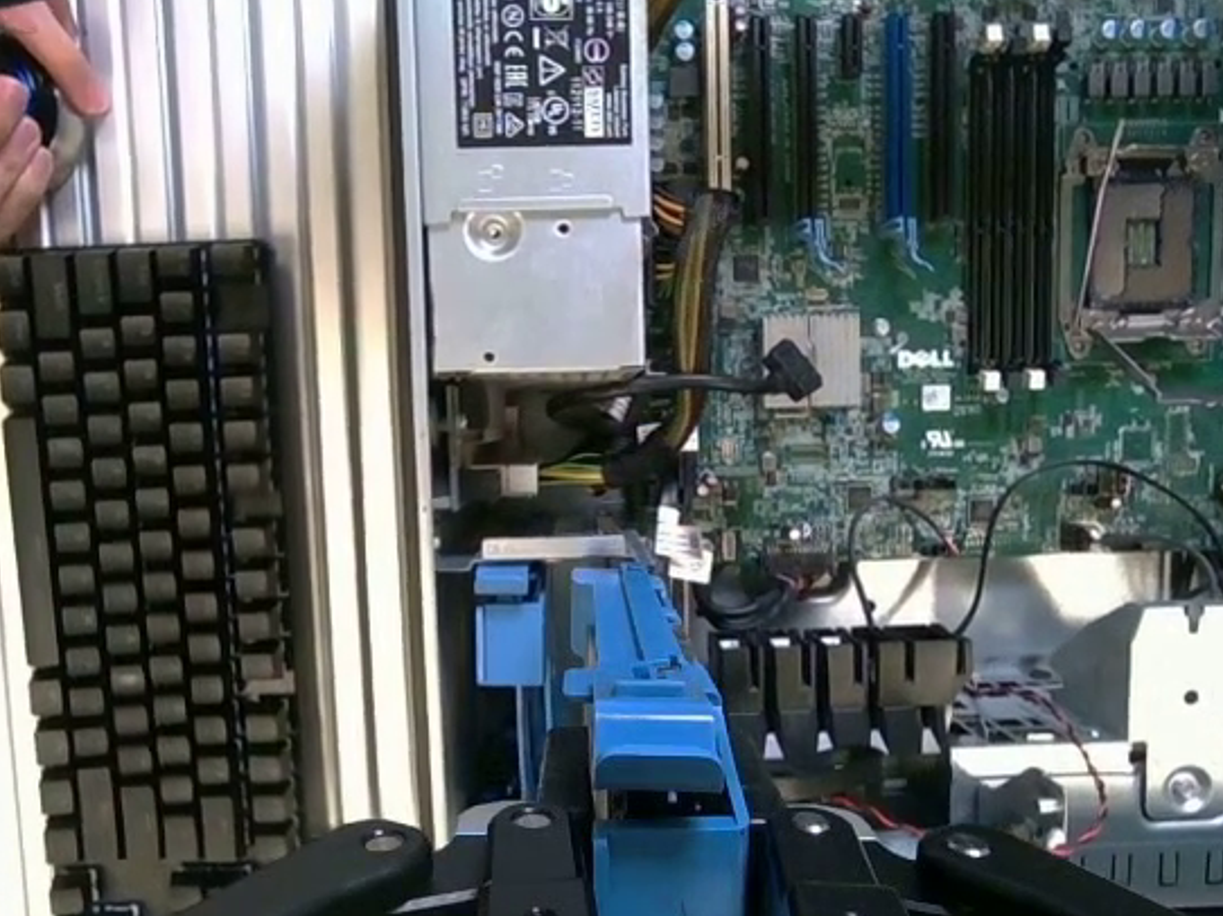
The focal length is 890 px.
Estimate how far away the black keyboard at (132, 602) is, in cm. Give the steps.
True size ≈ 12.1 cm
Opposite edges: (24, 611), (285, 590)
Apparent size = √((285 − 24)² + (611 − 590)²) = 262 px
Distance from the camera = focal length × true size / apparent size = 890 × 12.1 / 262 = 41.1 cm
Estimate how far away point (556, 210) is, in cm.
25.8
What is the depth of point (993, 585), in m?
0.435
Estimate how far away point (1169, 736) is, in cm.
34.7
